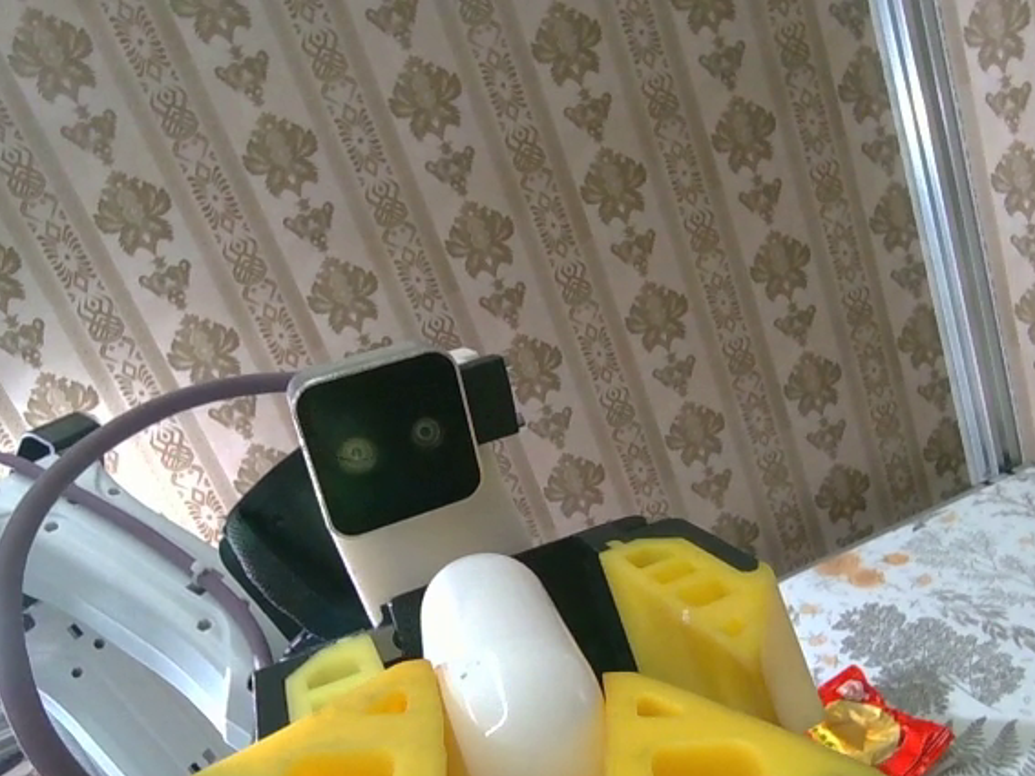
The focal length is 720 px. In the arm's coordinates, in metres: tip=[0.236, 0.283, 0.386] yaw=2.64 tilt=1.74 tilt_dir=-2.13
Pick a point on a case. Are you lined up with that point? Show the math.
Case: at (502, 678)
Where the gripper would land, going straight down: (525, 709)
Error right in the picture ≈ 0.001 m
Error up in the picture ≈ -0.010 m (measured parallel to the ground, though from here the point appears above the landing spot)
Picture right, in the arm's axes = (cos(yaw), sin(yaw)) = (cos(2.64), sin(2.64)) = (-0.877, 0.481)
Picture up, in the arm's axes = (-sin(yaw), cos(yaw)) = (-0.481, -0.877)
Move = error right × picture right + error up × picture up = 0.001 × (-0.877, 0.481) + (-0.010) × (-0.481, -0.877) = (0.004, 0.009) m
New position = tip + move = (0.236, 0.283) + (0.004, 0.009) = (0.240, 0.292) m
Length of the move = √(0.004² + 0.009²) = 0.010 m
Lined up (within 0.02 m)? 0.010 < 0.02, so yes
